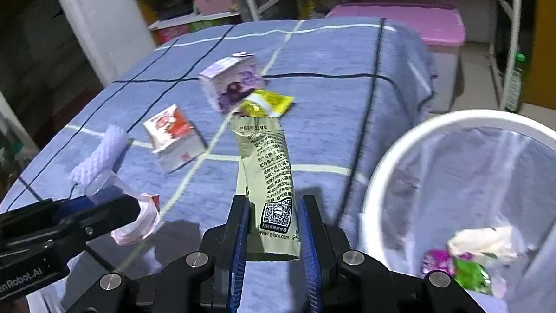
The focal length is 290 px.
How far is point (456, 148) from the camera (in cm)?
25.4
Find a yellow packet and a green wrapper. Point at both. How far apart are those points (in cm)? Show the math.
Yellow packet: at (263, 103), depth: about 30.9 cm
Green wrapper: at (263, 178), depth: about 13.1 cm
Offset in the image plane: about 5.4 cm
Depth offset = 30.9 - 13.1 = 17.8 cm
Straight-line distance = sqrt(offset in the image plane^2 + depth offset^2) = sqrt(5.4^2 + 17.8^2) = 18.6 cm
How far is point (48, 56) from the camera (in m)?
2.39
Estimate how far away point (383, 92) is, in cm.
30.8
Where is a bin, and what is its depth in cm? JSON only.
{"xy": [462, 170], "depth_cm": 26.1}
